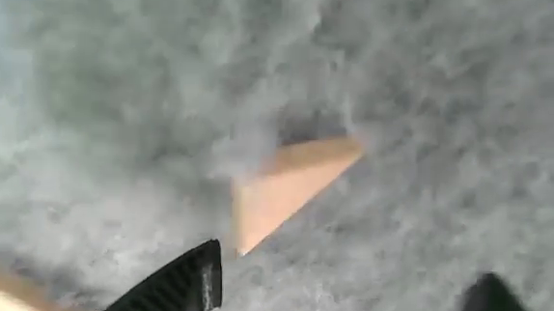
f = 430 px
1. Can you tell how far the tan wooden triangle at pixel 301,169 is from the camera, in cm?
12.0 cm
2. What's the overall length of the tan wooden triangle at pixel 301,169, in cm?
3.8 cm
